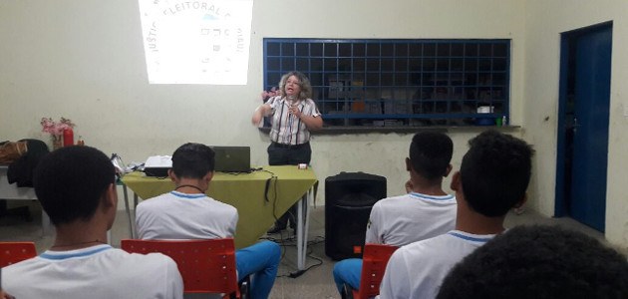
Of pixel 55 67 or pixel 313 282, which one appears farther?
pixel 55 67

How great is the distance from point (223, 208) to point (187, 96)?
11.7 ft

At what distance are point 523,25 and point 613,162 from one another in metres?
2.21

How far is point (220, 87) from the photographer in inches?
224

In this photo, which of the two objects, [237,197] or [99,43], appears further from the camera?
[99,43]

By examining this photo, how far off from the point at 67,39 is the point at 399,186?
4.01 metres

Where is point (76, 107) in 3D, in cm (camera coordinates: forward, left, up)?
(559, 259, 46)

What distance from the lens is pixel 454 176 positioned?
5.03ft

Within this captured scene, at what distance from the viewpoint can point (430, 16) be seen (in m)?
5.82

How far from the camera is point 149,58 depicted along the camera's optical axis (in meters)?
5.57

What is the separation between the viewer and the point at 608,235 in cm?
437

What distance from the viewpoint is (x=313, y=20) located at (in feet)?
18.6

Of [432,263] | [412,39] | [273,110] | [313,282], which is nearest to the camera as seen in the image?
[432,263]

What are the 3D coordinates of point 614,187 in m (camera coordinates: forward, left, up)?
(4.29, -2.51, -0.32)

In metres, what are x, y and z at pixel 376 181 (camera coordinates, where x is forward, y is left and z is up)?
(3.94, -0.48, -0.25)

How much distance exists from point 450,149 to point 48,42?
480 cm

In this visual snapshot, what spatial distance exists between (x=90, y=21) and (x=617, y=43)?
5073 millimetres

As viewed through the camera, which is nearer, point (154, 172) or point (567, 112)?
point (154, 172)

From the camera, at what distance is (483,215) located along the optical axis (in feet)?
4.65

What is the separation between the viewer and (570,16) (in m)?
4.92

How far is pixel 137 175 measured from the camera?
150 inches

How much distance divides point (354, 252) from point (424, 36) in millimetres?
2971

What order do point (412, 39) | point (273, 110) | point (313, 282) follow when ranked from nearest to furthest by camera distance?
point (313, 282)
point (273, 110)
point (412, 39)
